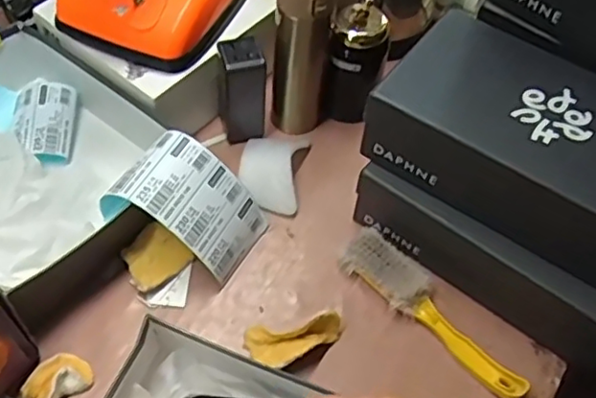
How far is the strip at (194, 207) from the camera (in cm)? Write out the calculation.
Edges: (130, 167), (246, 256)
Real size ≈ 16.1 cm
Apparent size = sqrt((246 - 130)^2 + (256 - 167)^2) = 146 px
Focal length ≈ 650 px
Distance from the camera = focal length * real size / apparent size = 650 * 16.1 / 146 = 71.7 cm
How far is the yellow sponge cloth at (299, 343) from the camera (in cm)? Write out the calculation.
Edges: (243, 346), (343, 326)
Real size ≈ 10.4 cm
Apparent size = sqrt((343 - 243)^2 + (346 - 326)^2) = 102 px
Distance from the camera = focal length * real size / apparent size = 650 * 10.4 / 102 = 66.3 cm
